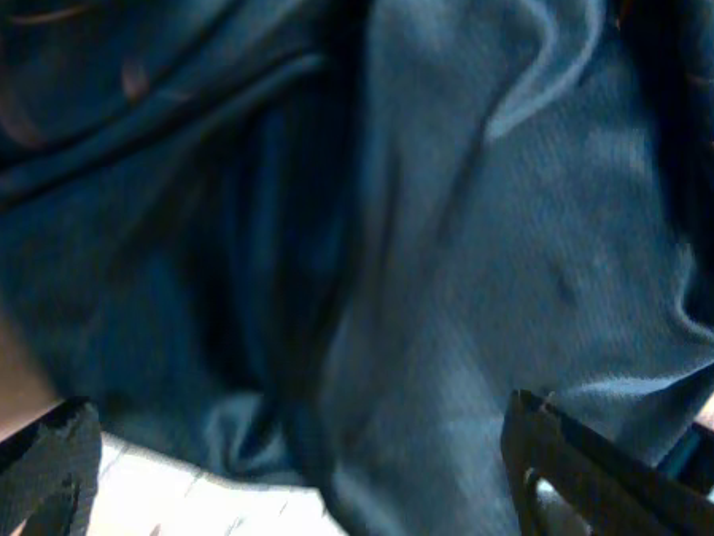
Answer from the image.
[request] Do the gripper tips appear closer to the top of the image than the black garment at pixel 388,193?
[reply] No.
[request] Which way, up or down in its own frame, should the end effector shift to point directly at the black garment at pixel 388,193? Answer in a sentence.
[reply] In the end effector's frame, pointing straight at the black garment at pixel 388,193 requires the gripper to move up.
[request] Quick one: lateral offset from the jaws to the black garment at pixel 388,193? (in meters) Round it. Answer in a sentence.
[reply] The side offset from the fingertips to the black garment at pixel 388,193 works out to 0.02m right.
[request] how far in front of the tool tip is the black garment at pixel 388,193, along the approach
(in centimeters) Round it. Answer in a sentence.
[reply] Along where the gripper points, the separation between its tips and the black garment at pixel 388,193 is 4cm.
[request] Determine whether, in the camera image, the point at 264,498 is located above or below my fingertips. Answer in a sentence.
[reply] In the camera image, the point at 264,498 is below the fingertips.
